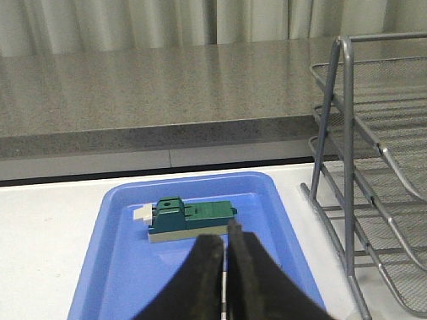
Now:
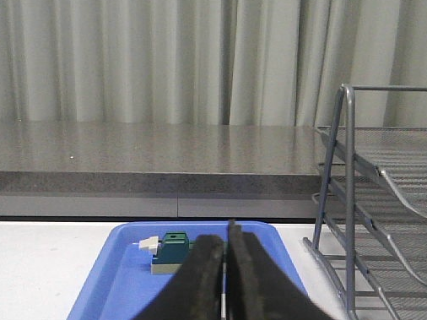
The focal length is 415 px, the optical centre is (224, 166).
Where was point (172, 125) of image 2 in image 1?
[156, 50]
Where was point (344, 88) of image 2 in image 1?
[341, 41]
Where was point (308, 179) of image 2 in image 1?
[304, 119]
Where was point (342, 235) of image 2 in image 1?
[340, 195]
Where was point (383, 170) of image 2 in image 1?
[385, 147]
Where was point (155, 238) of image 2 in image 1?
[149, 206]
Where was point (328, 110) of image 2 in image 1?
[325, 17]
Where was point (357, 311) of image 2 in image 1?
[356, 273]
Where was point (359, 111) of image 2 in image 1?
[358, 15]
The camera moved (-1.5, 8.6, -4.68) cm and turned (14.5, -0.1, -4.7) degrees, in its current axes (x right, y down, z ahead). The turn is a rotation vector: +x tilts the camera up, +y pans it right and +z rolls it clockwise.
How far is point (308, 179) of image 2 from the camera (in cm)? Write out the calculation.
In image 1: (304, 119)
Lens distortion: small
With the camera's turn undone = (304, 119) rotated by (-14.5, 0.1, 4.7) degrees = (304, 231)
Parallax in y = 231 − 179 = 52 px
Pixels from centre = 231 − 166 = 65 px
Depth = (focal length × move down − pixels from centre × move ahead) / parallax = (415 × 8.6 − 65 × (-4.68)) / 52 = (3569 − (-304.2)) / 52 = 3873.2 / 52 = 74.5 cm
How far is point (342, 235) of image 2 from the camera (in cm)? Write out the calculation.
In image 1: (340, 195)
Lens distortion: small
With the camera's turn undone = (340, 195) rotated by (-14.5, 0.1, 4.7) degrees = (340, 315)
Parallax in y = 315 − 235 = 80 px
Pixels from centre = 315 − 166 = 149 px
Depth = (focal length × move down − pixels from centre × move ahead) / parallax = (415 × 8.6 − 149 × (-4.68)) / 80 = (3569 − (-697.32)) / 80 = 4266.32 / 80 = 53.3 cm
